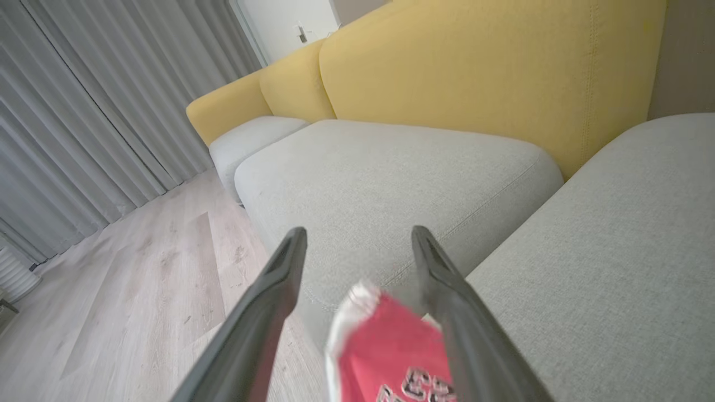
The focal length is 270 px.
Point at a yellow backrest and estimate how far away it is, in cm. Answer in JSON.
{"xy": [529, 70], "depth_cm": 52.4}
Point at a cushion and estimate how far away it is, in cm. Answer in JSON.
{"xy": [356, 180], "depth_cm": 61.4}
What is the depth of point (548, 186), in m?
0.497
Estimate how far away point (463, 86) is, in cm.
66.8
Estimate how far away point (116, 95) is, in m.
2.406
